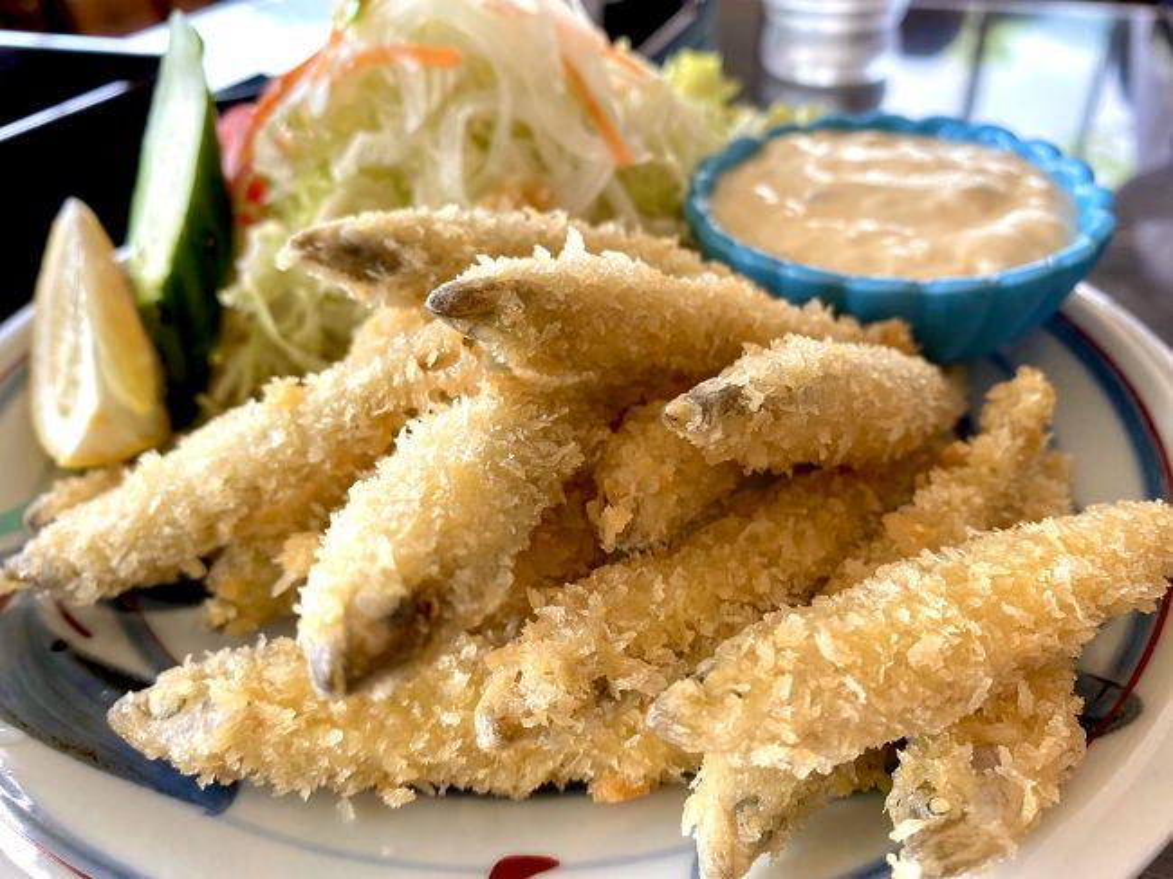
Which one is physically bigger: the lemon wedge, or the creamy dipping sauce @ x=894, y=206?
creamy dipping sauce
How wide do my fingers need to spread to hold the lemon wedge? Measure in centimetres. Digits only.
2.4
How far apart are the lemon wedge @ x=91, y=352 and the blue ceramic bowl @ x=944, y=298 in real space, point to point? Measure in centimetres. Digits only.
16.5
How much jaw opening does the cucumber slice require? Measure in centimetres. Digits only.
2.0
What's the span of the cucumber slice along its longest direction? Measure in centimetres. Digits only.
8.5
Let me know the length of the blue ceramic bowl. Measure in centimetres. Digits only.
7.8
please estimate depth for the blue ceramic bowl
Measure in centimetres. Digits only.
29.4
